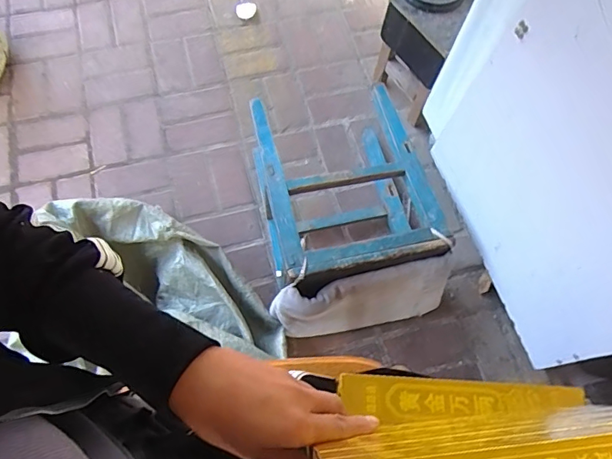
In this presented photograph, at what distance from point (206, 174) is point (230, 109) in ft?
0.749

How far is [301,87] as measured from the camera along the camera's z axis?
4.549ft

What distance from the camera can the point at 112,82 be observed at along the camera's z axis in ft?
4.364

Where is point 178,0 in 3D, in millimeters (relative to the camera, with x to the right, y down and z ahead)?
(-412, -734, 1499)

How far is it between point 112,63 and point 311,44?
0.605 meters

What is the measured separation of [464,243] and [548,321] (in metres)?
0.375

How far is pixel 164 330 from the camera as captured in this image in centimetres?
31.8

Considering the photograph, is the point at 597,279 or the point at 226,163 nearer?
the point at 597,279

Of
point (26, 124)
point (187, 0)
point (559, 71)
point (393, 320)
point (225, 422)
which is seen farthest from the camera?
point (187, 0)

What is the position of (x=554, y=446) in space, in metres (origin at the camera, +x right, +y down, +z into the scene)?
(0.104, 0.091, 0.196)

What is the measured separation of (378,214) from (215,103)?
572mm

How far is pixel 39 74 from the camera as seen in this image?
1311 mm

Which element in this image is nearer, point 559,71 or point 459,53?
point 559,71

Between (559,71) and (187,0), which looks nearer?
(559,71)

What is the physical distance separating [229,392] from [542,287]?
72.6 cm

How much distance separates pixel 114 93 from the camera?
1.331 m

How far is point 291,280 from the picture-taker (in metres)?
0.878

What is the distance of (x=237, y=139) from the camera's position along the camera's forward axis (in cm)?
129.5

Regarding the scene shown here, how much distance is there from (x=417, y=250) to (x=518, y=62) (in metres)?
0.364

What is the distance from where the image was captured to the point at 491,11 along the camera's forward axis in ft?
2.796

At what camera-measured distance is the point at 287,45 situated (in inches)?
57.64

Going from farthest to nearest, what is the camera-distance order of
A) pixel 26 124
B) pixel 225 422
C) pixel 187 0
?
pixel 187 0
pixel 26 124
pixel 225 422

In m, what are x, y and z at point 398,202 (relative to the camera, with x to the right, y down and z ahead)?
(0.233, -0.067, 1.185)
